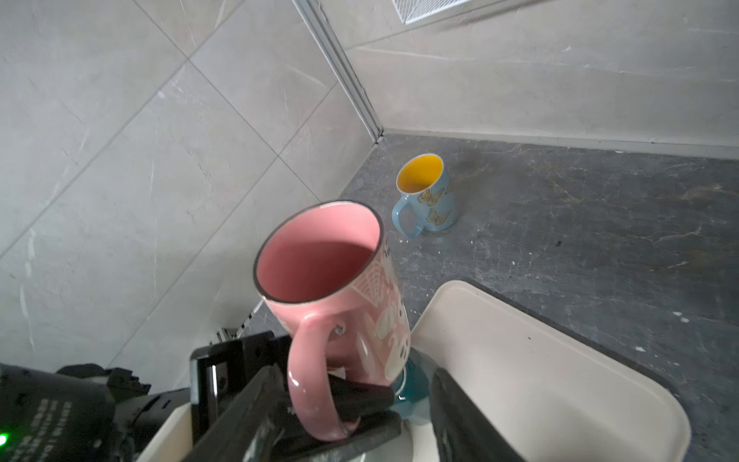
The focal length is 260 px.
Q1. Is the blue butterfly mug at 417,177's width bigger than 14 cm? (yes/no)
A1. No

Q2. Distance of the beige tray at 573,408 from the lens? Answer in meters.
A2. 0.287 m

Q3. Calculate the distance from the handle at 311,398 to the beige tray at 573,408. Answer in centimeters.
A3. 33.6 cm

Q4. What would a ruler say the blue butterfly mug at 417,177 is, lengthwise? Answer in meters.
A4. 0.130 m

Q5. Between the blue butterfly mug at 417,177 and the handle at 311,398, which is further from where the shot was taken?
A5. The blue butterfly mug

